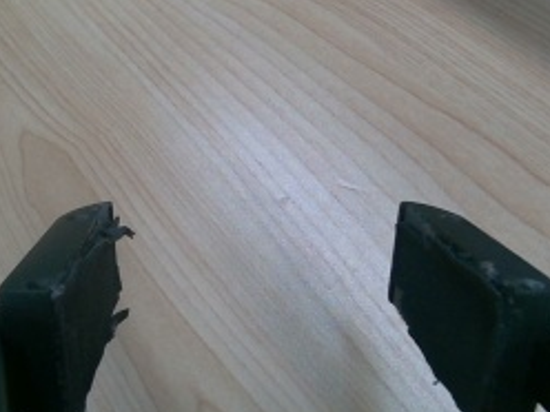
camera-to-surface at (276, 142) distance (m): 0.18
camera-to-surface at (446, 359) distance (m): 0.09
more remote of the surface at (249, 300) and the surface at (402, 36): surface at (402, 36)
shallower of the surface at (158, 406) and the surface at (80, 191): surface at (158, 406)
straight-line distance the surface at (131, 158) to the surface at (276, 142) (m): 0.05
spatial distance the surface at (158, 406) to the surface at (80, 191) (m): 0.08
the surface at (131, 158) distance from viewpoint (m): 0.18
